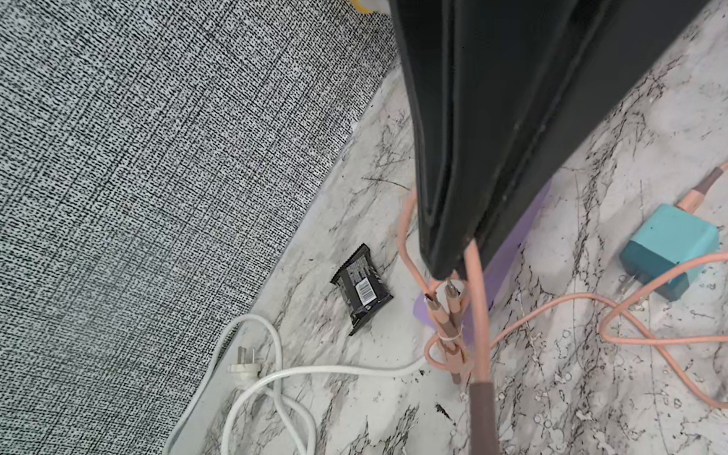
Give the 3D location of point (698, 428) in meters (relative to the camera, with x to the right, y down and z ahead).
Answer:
(0.183, 0.103, 0.186)

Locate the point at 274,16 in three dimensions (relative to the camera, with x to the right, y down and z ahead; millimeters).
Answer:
(-97, -231, 563)

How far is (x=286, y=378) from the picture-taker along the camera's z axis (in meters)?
0.46

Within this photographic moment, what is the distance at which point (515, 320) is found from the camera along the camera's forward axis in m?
0.30

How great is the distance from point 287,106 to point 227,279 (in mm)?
224

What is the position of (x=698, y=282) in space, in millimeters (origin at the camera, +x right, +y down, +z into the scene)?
(206, 30, 218)

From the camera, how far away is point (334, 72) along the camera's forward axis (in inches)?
24.07

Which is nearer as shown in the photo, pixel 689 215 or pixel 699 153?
pixel 689 215

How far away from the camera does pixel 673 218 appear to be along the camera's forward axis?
224 millimetres

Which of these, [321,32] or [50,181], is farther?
[321,32]

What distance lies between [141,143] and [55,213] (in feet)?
0.34

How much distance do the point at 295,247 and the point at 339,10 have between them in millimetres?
296

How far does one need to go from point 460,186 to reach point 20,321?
1.859 ft

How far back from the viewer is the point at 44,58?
0.48m

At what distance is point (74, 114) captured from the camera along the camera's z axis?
19.58 inches

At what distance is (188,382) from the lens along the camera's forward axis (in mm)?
589

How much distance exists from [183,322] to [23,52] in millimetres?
288

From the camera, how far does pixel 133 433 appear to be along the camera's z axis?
57.3 centimetres

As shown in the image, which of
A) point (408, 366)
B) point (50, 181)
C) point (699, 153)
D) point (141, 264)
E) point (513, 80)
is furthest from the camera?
point (141, 264)

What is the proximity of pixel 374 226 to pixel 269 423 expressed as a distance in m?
0.22

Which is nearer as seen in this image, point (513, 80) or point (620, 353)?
point (513, 80)

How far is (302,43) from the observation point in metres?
0.58

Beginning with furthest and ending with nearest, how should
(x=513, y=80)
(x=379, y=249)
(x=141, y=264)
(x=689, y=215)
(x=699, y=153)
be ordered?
(x=141, y=264) → (x=379, y=249) → (x=699, y=153) → (x=689, y=215) → (x=513, y=80)
